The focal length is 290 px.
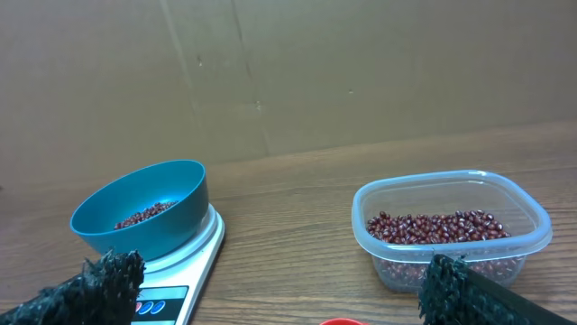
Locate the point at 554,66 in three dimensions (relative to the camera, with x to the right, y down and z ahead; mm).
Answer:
(464, -165, 502)

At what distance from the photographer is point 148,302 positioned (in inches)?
12.41

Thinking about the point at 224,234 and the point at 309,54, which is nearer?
the point at 224,234

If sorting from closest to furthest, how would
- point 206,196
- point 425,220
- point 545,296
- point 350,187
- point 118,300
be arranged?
point 118,300 → point 545,296 → point 425,220 → point 206,196 → point 350,187

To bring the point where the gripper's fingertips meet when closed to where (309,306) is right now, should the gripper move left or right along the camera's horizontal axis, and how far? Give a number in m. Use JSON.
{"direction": "right", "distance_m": 0.024}

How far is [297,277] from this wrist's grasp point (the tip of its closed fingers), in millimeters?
255

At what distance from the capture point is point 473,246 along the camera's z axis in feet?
0.746

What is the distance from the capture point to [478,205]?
12.54 inches

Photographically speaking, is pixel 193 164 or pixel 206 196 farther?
pixel 193 164

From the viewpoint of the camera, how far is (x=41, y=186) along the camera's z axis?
0.793 metres

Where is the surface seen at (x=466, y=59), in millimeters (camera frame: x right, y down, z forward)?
(324, -183, 519)

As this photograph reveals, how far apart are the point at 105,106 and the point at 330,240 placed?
0.598m

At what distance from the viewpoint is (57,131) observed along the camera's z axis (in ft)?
2.343

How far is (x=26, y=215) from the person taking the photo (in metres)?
0.645

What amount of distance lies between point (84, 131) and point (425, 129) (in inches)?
30.58

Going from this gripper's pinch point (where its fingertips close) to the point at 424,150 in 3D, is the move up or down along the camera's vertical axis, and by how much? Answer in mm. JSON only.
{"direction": "up", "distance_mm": 55}

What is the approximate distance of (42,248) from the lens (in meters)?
0.499

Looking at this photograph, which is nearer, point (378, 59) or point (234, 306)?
point (234, 306)

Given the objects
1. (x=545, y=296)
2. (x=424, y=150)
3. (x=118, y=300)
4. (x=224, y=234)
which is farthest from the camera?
(x=424, y=150)

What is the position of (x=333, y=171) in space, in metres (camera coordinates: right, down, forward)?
(0.086, 0.018, 0.535)

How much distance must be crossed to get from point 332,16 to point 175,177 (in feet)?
1.273

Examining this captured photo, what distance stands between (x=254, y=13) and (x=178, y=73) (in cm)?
20.3

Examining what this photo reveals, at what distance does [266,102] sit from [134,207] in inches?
12.51

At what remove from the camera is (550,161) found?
42.7 centimetres

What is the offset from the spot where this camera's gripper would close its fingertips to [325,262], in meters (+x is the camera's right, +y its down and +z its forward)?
(0.047, 0.083, 0.248)

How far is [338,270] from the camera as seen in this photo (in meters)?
0.328

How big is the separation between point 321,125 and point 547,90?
0.409m
